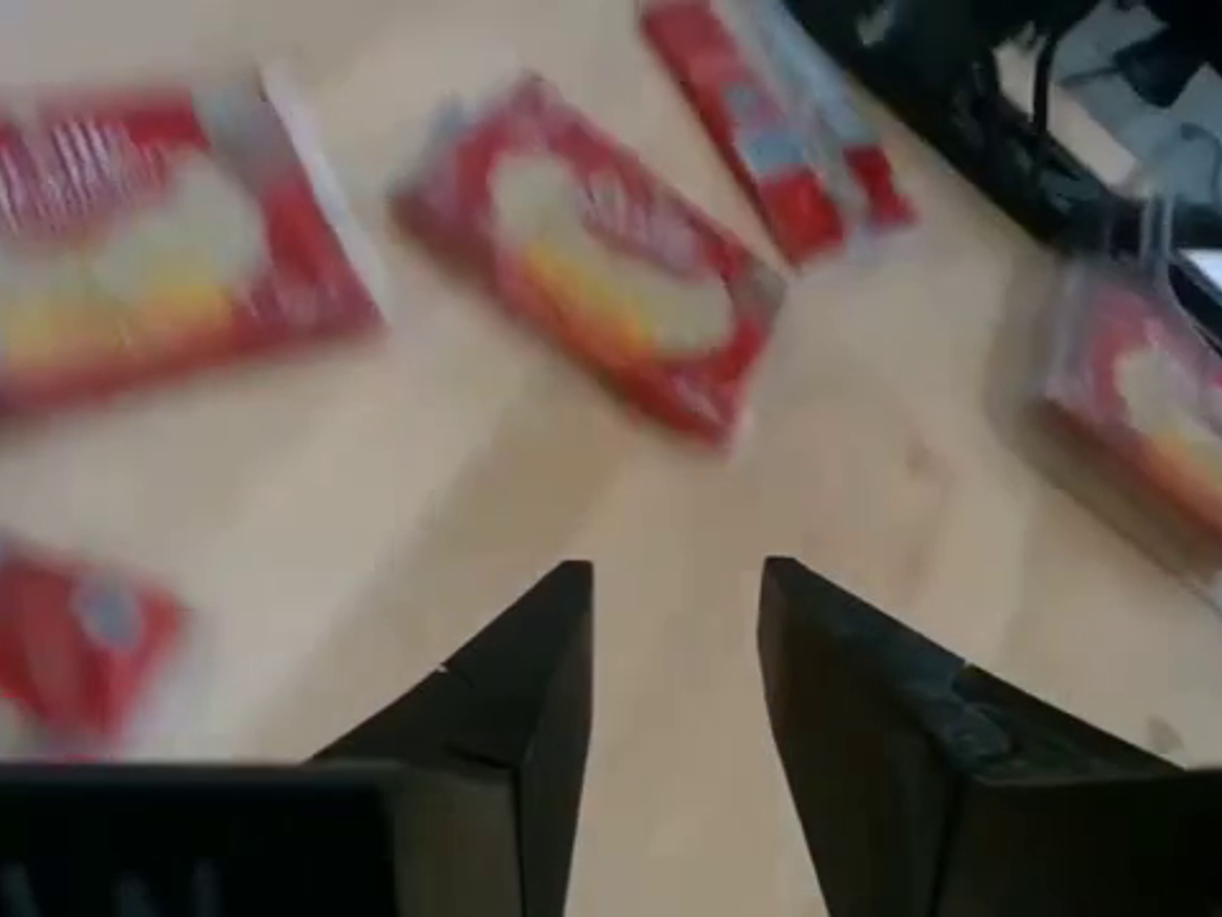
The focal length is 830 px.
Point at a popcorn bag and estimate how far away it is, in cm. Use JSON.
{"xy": [533, 202], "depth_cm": 33.4}
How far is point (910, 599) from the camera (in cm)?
34.9
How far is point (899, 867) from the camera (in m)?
0.070
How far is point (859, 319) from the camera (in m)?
0.406
